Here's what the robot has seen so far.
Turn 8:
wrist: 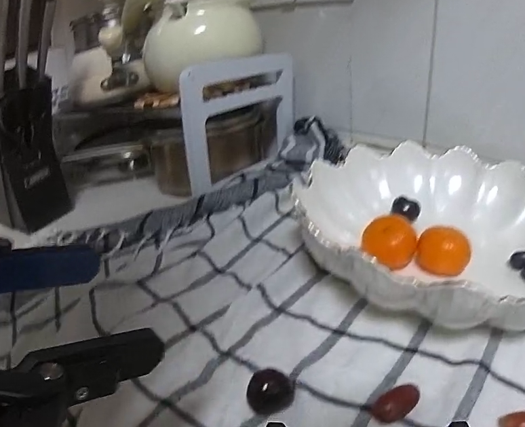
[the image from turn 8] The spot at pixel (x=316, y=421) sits 8.5 inches from the camera.
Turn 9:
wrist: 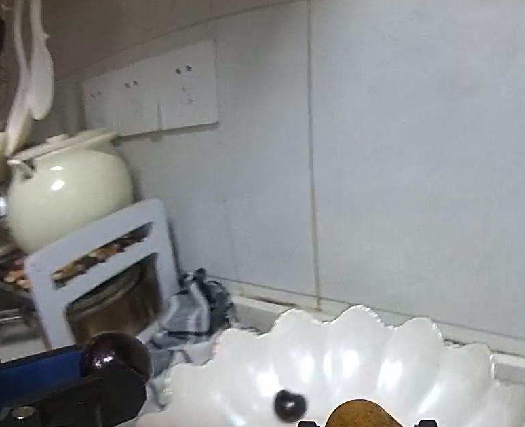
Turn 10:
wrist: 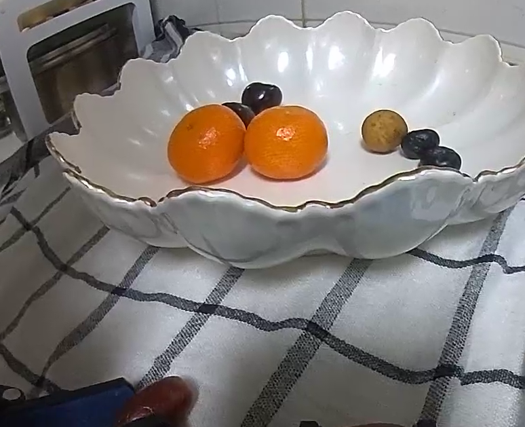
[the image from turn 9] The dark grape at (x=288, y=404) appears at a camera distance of 12.6 inches.
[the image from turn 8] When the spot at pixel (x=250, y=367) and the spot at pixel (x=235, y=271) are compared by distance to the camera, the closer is the spot at pixel (x=250, y=367).
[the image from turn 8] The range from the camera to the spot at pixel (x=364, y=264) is 9.6 inches.
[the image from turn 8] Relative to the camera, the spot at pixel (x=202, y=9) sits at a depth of 18.5 inches.
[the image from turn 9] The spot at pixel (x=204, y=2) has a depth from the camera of 16.0 inches.
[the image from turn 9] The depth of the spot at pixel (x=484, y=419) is 10.0 inches.
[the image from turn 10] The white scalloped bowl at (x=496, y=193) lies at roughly 5.1 inches from the camera.
